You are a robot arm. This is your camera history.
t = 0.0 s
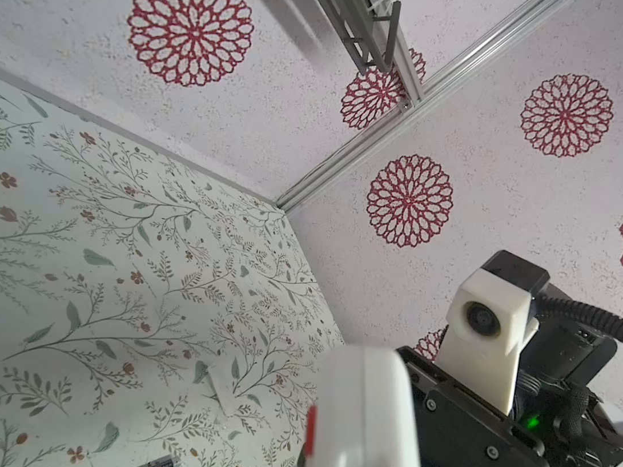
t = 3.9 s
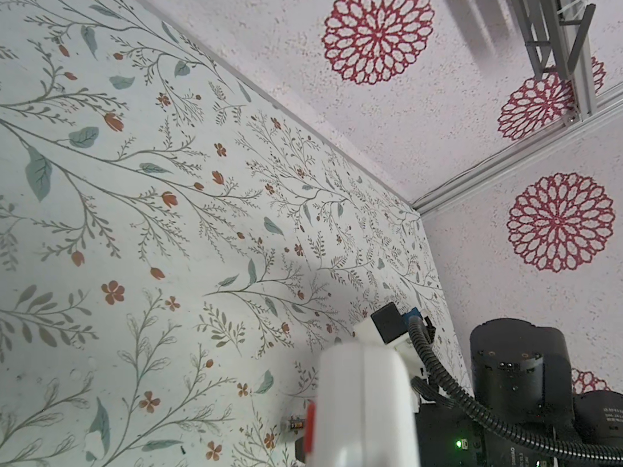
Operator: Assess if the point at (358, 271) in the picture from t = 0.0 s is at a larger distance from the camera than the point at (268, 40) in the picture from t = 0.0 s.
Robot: Yes
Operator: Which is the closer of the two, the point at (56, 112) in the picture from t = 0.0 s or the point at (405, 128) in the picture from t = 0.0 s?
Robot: The point at (56, 112) in the picture from t = 0.0 s
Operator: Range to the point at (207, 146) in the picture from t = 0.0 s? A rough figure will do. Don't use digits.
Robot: Thirty-one inches
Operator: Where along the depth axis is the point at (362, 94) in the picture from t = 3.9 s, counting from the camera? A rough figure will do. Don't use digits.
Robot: Twenty-seven inches
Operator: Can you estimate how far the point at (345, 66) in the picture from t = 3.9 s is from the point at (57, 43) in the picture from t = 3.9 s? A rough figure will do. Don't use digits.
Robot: Sixteen inches
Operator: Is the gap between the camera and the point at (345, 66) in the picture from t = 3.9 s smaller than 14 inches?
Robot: No
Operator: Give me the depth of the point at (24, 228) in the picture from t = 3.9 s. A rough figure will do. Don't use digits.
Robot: Eleven inches
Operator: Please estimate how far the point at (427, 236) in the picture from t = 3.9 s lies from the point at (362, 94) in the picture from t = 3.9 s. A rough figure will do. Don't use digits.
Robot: Fifteen inches
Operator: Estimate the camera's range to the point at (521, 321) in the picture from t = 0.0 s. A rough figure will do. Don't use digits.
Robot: Seven inches
